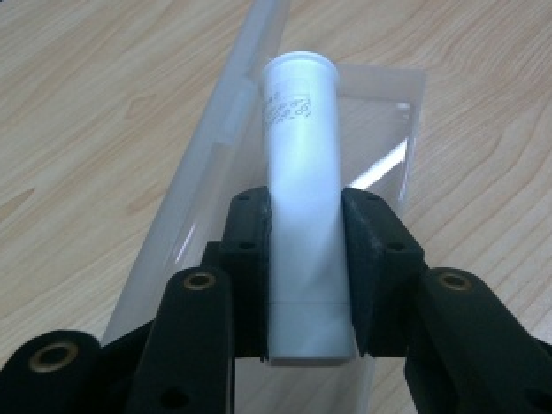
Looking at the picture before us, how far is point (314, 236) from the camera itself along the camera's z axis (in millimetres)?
95

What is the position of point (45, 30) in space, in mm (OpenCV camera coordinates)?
(-165, -126, 270)

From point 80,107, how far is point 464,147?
21.1cm

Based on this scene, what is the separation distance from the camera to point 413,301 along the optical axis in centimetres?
7.5

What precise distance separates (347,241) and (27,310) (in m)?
0.159

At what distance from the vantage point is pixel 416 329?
7.4 centimetres

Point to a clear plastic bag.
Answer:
(375, 130)

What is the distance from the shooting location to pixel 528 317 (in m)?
0.137

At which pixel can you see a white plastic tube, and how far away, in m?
(301, 186), 0.099 m

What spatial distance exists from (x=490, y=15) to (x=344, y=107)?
3.72 inches

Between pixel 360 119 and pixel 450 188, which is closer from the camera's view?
pixel 450 188

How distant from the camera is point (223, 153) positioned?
91 millimetres

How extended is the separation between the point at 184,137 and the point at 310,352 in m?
0.148

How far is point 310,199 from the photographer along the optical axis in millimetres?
98

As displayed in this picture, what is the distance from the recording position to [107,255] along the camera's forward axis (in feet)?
0.588

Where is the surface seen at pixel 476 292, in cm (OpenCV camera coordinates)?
(3.6, 1.5, 6.9)

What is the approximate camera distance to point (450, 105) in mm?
182

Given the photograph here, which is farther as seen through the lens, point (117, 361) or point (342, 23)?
point (342, 23)

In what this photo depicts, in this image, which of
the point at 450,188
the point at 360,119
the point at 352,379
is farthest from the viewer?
the point at 360,119

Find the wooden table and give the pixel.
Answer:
(34, 156)
